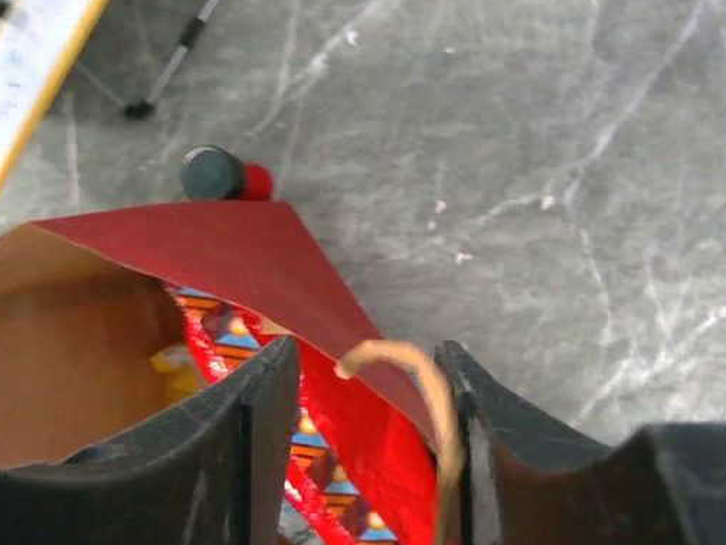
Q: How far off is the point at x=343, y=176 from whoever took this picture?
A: 0.443m
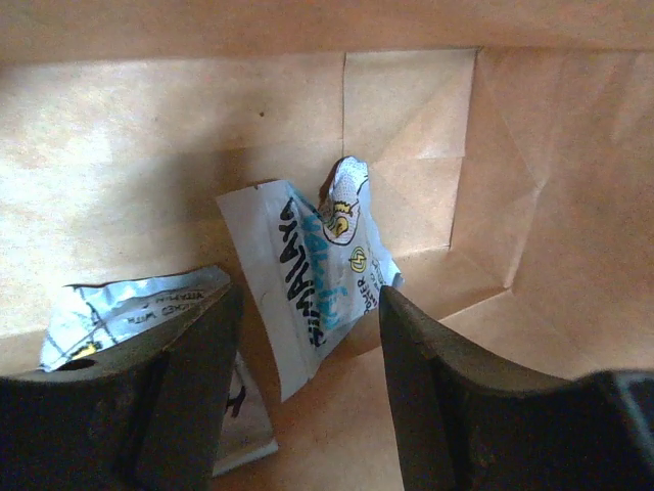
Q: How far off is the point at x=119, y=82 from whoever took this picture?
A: 0.149m
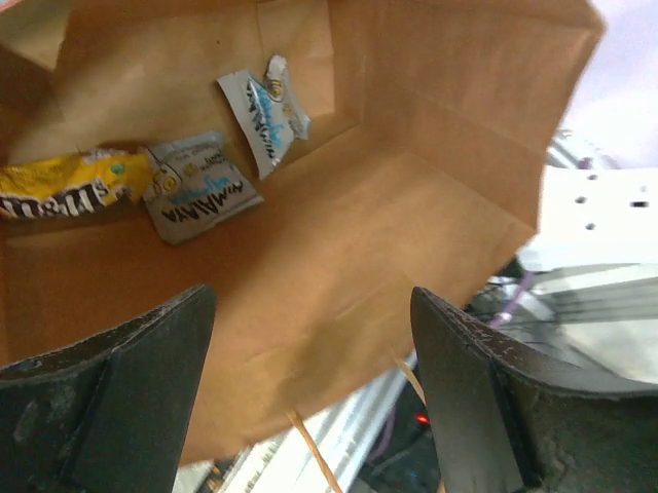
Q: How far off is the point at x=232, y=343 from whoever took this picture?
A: 0.267m
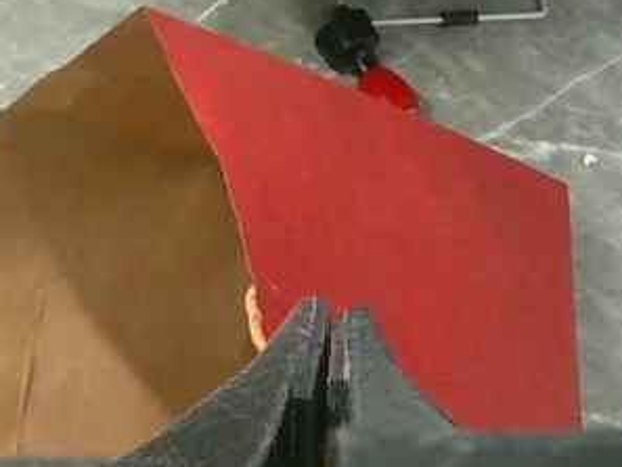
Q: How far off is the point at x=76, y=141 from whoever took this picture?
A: 0.381m
